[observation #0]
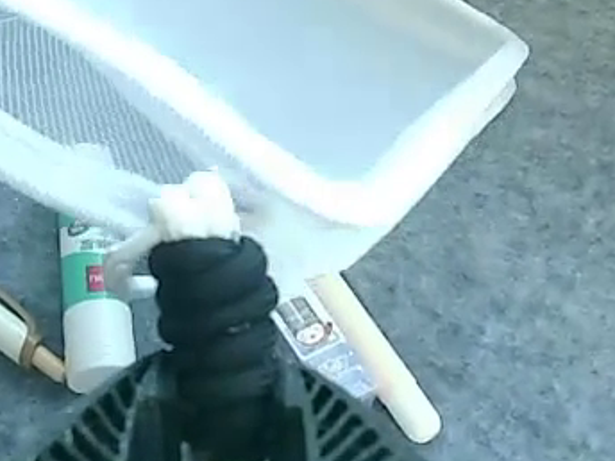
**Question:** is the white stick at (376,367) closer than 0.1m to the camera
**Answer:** no

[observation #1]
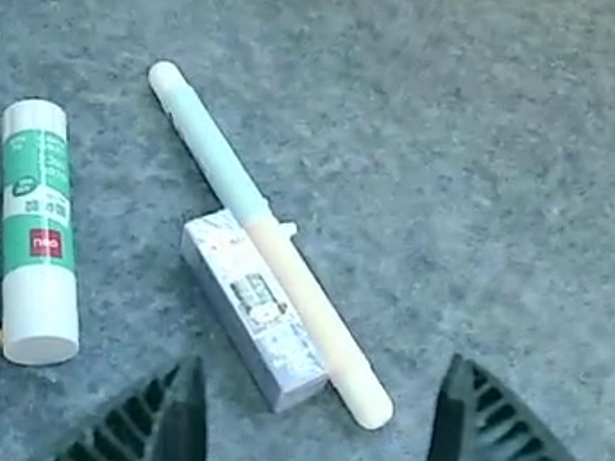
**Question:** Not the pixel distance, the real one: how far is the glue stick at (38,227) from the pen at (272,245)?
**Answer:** About 0.068m, straight-line.

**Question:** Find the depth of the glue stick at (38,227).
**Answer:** About 0.220m from the camera.

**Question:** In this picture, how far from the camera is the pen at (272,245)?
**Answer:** Roughly 0.241m.

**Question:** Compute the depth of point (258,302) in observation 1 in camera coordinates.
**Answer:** Looks like 0.225m.

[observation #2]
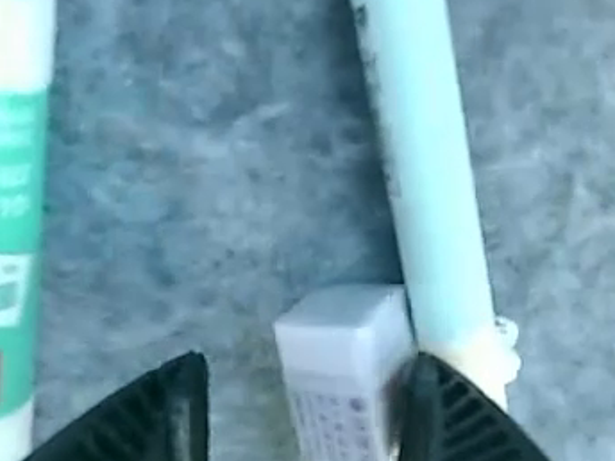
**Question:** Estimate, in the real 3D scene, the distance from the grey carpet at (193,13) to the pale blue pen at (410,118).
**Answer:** That's roughly 0.034m.

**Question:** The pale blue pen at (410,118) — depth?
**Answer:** I'd say 0.112m.

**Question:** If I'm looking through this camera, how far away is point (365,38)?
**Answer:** Looks like 0.111m.

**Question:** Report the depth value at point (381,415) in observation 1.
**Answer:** 0.224m or so.

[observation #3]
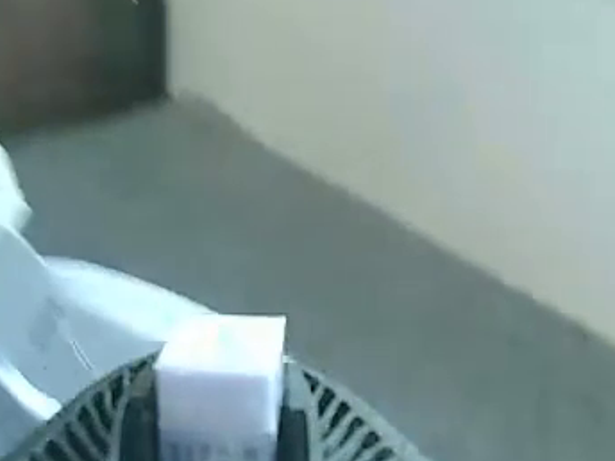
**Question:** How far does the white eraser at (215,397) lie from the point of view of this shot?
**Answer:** Approximately 0.112m.

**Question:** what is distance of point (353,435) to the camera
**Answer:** Approximately 0.108m.

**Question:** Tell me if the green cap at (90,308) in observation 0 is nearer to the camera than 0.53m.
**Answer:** yes

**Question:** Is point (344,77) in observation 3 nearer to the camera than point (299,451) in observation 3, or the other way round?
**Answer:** point (299,451) in observation 3

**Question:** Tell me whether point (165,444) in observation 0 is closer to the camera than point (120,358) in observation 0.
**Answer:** yes

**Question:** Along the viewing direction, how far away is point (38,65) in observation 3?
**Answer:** That's 0.682m.

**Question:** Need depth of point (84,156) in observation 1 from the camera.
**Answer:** Approximately 0.256m.

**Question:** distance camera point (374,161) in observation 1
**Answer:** It's about 0.277m away.

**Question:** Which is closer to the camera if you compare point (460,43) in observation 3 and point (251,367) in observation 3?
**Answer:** Looks like point (251,367) in observation 3.

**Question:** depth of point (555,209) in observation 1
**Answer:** 0.284m.

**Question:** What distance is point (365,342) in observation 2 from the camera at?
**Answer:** Somewhere near 0.114m.

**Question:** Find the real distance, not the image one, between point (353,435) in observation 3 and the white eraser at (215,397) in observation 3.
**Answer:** Somewhere around 0.020m.

